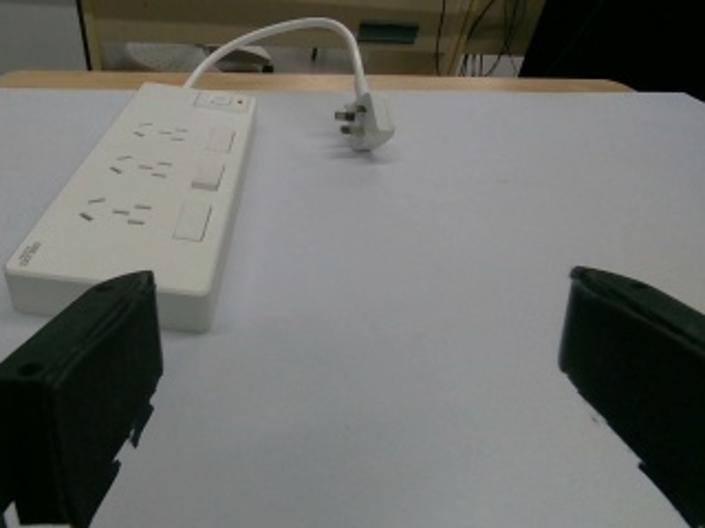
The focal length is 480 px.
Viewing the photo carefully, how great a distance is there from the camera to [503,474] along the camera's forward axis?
194 millimetres

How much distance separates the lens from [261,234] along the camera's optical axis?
0.920 feet

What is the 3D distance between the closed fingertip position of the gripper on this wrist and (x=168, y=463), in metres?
0.108

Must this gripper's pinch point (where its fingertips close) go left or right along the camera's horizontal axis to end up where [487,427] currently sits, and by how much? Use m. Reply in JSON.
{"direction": "right", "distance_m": 0.058}

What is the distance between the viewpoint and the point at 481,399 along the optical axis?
0.221 meters

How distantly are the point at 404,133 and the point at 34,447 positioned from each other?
0.398 metres

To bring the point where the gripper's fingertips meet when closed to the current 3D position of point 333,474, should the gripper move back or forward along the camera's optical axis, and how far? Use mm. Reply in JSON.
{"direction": "forward", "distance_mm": 65}

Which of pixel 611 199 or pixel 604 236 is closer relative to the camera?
pixel 604 236

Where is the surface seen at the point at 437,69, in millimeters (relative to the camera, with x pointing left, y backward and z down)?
(-295, -1718, -688)

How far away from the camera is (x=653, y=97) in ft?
2.104

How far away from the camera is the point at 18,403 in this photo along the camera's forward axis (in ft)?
0.186

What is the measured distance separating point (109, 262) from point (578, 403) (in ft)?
0.731

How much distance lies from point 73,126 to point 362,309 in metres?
0.249

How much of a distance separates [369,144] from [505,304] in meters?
0.166

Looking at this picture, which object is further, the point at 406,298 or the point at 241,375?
the point at 406,298

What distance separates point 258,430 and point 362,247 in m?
0.135

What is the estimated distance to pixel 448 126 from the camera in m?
0.450

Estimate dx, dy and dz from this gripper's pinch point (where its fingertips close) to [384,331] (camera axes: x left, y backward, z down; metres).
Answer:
(-0.016, -0.127, 0.026)

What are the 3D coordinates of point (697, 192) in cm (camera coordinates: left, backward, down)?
(-29.7, -44.0, -6.2)

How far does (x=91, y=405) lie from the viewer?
0.065 metres

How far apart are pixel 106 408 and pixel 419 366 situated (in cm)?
17.5

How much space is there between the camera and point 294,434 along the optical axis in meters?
0.188

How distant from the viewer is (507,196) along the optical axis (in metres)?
0.370

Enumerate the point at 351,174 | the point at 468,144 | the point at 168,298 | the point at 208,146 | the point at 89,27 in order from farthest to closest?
the point at 89,27 > the point at 468,144 > the point at 351,174 > the point at 208,146 > the point at 168,298

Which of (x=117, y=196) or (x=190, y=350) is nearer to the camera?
(x=190, y=350)

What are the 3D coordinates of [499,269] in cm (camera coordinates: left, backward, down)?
(-8.8, -30.0, 0.3)

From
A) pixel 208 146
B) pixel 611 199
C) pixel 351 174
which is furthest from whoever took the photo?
pixel 611 199
